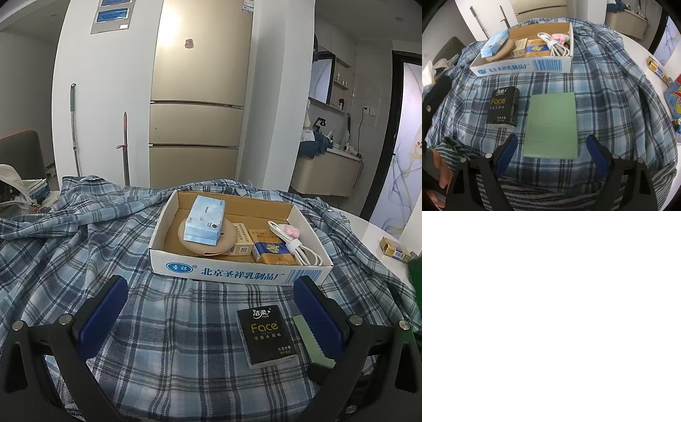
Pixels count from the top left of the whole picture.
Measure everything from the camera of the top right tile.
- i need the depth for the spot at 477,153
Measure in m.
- roughly 0.129 m
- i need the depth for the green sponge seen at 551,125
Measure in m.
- roughly 0.133 m
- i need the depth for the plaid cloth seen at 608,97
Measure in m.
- roughly 0.132 m
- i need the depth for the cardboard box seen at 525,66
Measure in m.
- roughly 0.165 m
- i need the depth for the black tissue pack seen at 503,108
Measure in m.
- roughly 0.135 m
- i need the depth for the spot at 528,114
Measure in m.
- roughly 0.144 m
